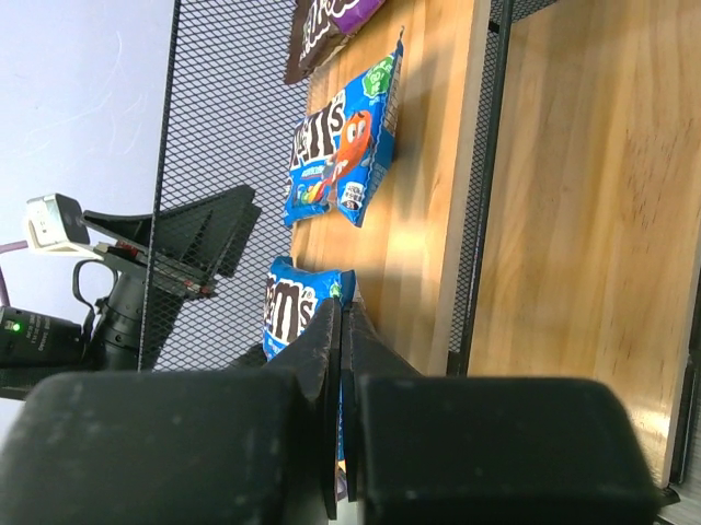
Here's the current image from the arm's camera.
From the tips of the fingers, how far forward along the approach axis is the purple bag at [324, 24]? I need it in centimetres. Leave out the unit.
13.1

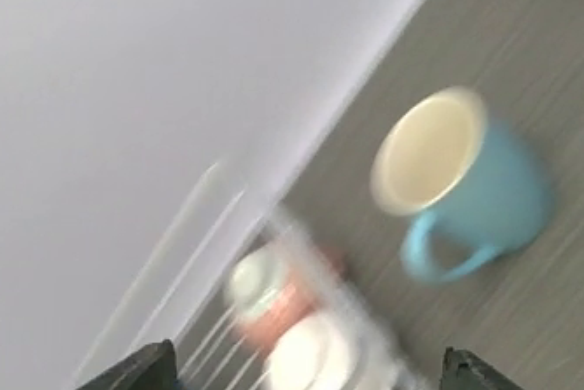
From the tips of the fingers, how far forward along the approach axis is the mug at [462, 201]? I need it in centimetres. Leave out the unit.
22.4

